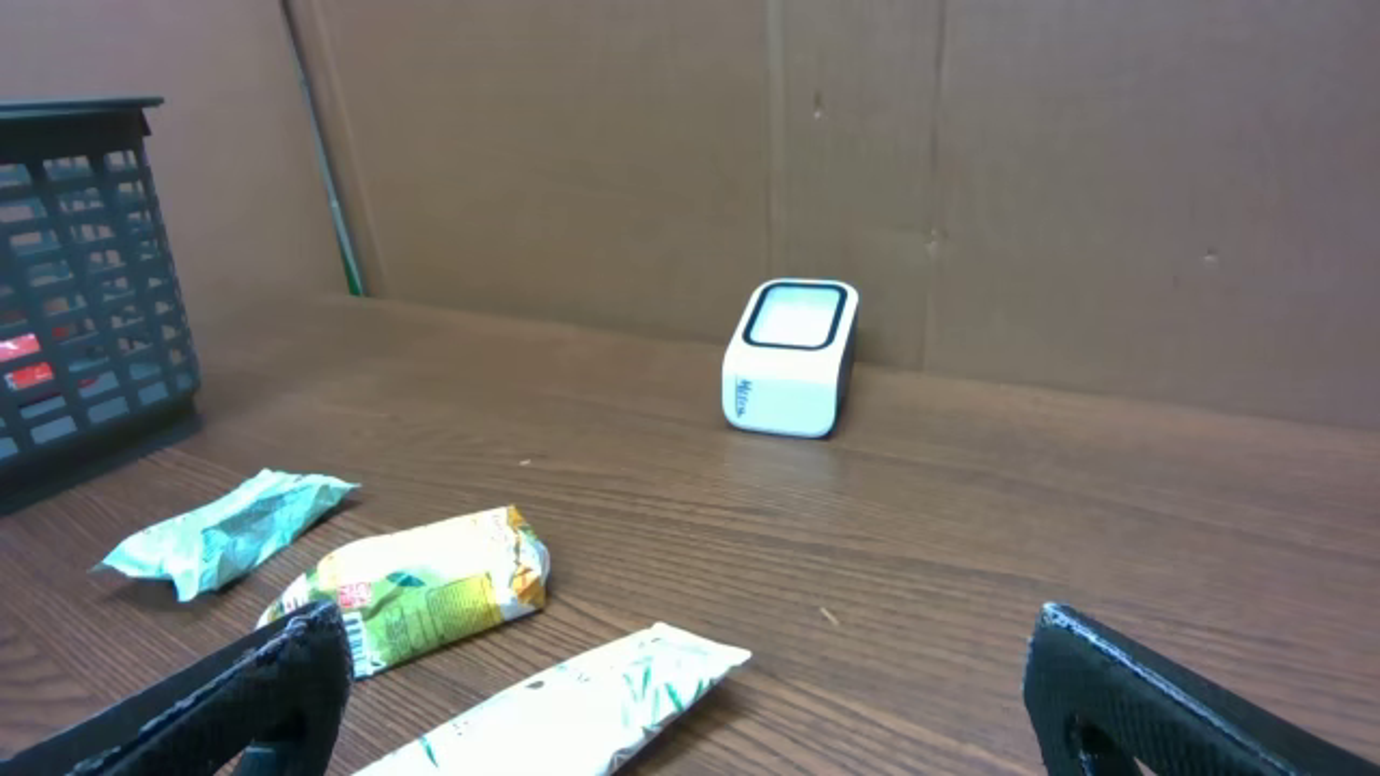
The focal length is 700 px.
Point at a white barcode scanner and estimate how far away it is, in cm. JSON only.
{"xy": [788, 358], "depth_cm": 52.2}
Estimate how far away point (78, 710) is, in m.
0.34
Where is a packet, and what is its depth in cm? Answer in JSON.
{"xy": [438, 580], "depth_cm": 34.8}
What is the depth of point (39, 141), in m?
0.48
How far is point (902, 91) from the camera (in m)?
0.56
